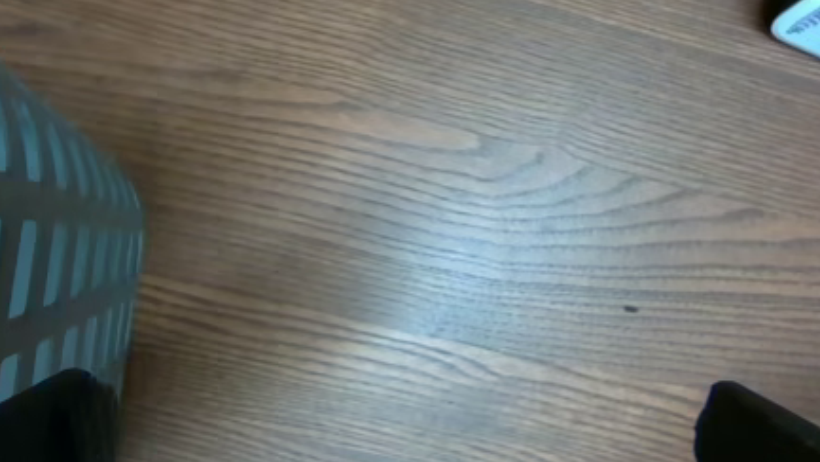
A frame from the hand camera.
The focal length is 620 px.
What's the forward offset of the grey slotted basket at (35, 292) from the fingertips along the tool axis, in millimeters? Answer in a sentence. Only counting the approach direction, the grey slotted basket at (35, 292) is forward of the fingertip plane by 78 mm.
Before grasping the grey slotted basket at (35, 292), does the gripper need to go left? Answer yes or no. yes
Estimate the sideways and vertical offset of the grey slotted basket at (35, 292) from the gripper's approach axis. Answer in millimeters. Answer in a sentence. It's 108 mm left and 34 mm down in the gripper's frame.
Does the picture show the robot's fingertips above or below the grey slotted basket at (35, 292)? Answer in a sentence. In the picture, the robot's fingertips are below the grey slotted basket at (35, 292).
